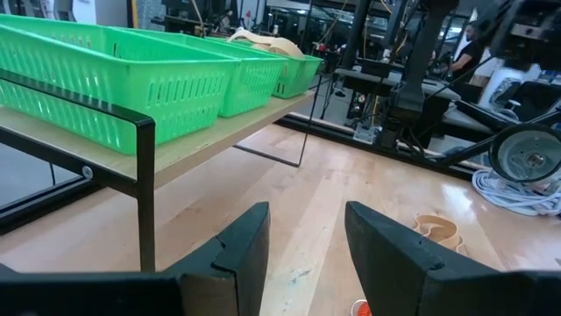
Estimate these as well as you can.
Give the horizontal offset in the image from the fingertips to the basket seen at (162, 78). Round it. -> 8 centimetres to the left
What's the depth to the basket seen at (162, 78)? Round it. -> ~16 centimetres
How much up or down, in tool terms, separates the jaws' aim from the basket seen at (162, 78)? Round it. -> 4 centimetres up
